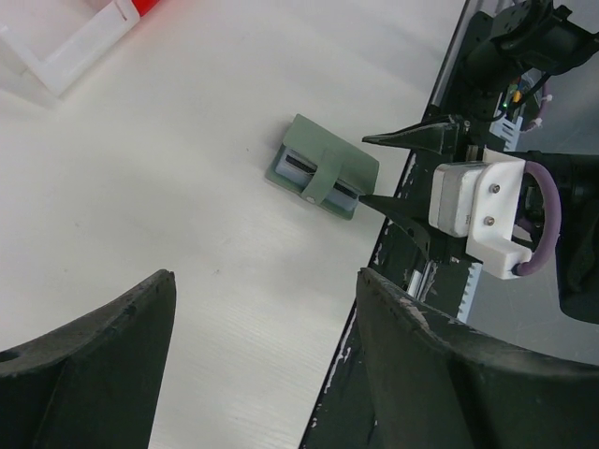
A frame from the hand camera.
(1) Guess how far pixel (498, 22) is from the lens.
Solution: Roughly 18.5 in from the viewpoint.
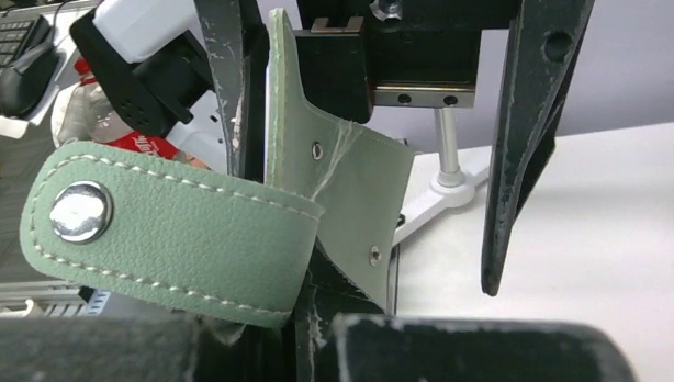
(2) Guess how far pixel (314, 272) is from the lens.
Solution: Roughly 3.8 in from the viewpoint.
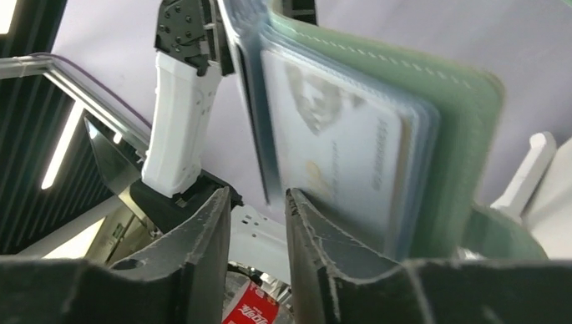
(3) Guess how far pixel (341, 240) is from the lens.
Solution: Roughly 3.6 in from the viewpoint.
